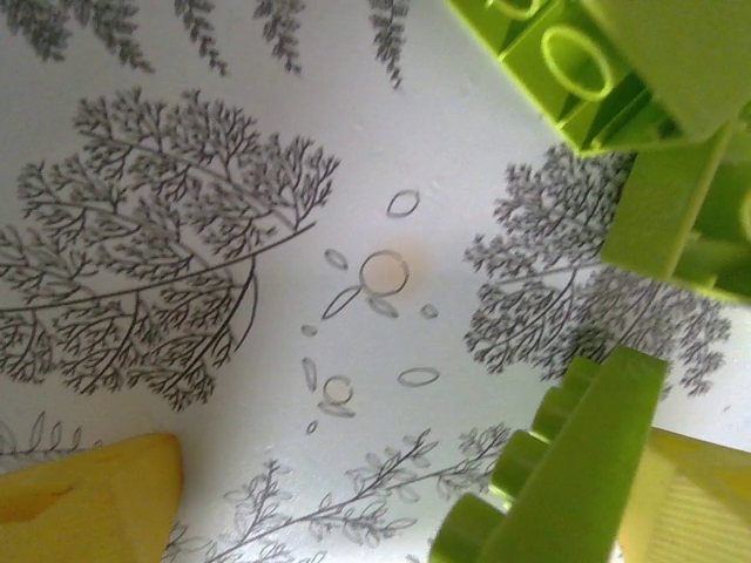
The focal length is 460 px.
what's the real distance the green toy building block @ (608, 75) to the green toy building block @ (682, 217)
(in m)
roughly 0.026 meters
